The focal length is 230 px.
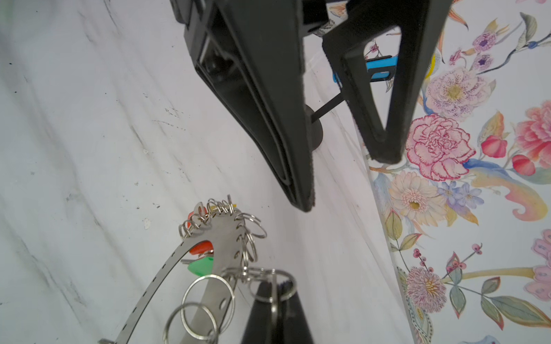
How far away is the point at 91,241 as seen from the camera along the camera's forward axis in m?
0.270

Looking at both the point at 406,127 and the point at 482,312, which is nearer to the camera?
the point at 406,127

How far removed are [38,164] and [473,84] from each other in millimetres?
753

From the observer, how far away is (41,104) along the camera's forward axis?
281 millimetres

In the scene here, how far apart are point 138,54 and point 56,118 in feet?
0.499

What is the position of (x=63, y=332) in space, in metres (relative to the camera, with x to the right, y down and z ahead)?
(-0.210, 0.149, 0.238)

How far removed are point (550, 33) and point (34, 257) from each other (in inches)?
32.23

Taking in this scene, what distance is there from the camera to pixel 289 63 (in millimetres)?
67

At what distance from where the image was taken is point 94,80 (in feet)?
1.056

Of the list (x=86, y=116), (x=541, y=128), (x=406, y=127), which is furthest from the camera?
(x=541, y=128)

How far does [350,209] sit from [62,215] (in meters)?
0.498

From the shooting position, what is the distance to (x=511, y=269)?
44.8cm

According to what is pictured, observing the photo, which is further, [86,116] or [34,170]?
[86,116]

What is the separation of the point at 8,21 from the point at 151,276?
1.152 feet

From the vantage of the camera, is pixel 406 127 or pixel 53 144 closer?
pixel 406 127

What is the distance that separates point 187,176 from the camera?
1.164 ft

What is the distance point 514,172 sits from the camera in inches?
17.56

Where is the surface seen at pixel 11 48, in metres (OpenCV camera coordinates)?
(-0.325, -0.143, 0.280)

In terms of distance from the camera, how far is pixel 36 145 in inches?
10.53

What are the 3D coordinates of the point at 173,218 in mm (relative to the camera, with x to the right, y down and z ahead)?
(-141, 59, 326)

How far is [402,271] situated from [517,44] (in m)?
0.513

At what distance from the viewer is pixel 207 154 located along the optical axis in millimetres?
385

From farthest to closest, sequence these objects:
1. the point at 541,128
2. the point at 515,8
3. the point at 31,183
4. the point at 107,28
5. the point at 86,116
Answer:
the point at 515,8, the point at 541,128, the point at 107,28, the point at 86,116, the point at 31,183
